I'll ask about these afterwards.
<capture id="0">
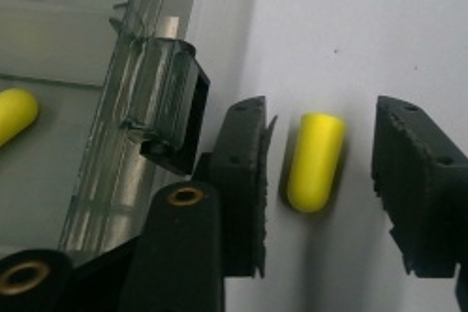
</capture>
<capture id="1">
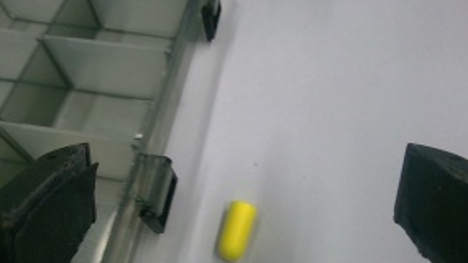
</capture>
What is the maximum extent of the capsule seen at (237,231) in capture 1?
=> 26 mm
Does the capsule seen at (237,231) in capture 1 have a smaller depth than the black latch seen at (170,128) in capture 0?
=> no
